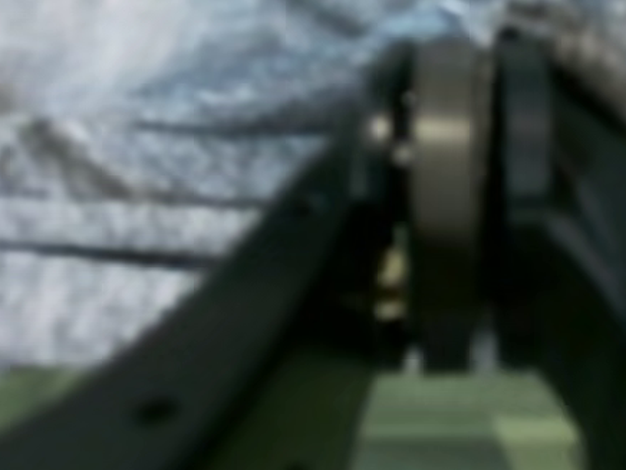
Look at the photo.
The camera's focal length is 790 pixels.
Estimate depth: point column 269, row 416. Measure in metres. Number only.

0.069

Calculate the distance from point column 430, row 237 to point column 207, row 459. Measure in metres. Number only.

0.042

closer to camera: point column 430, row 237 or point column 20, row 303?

point column 430, row 237

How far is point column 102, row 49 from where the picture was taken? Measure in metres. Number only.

0.206

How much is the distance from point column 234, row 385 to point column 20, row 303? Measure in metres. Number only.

0.111

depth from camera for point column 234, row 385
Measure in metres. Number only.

0.065

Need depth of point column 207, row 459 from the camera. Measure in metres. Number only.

0.060

